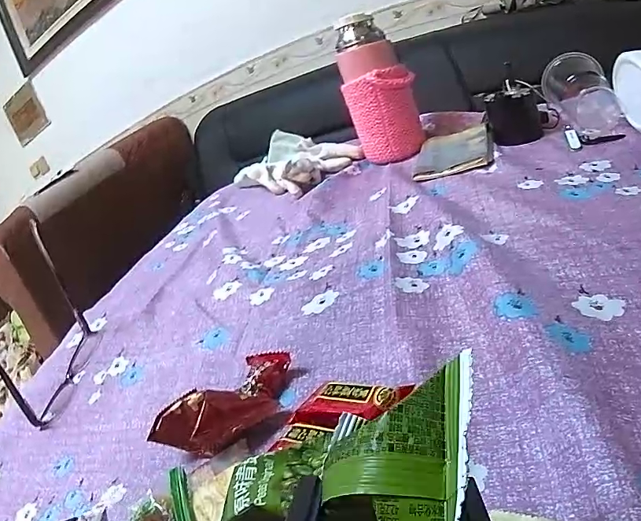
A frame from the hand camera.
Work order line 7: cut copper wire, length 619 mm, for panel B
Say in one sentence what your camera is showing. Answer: A table covered with a floral cloth holds snack packets near the gripper, with a flask, a mug and other household items further back.
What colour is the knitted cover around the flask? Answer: Pink
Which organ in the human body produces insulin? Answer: The pancreas
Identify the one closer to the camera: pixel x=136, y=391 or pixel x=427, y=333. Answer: pixel x=427, y=333
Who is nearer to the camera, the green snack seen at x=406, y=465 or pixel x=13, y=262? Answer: the green snack seen at x=406, y=465
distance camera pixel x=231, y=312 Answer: ~0.383 m
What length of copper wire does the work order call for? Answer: 619 mm
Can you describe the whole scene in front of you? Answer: A tilted view shows a table with a purple cloth printed with white and blue flowers, with red and green snack packets close to you and a pair of glasses at the left. Towards the back are a flask in a knitted cover, a crumpled cloth, a dark mug and some clear plastic containers. Behind the table are a dark sofa, a brown armrest and a pale wall with a framed picture.
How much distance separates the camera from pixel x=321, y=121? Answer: ~1.566 m
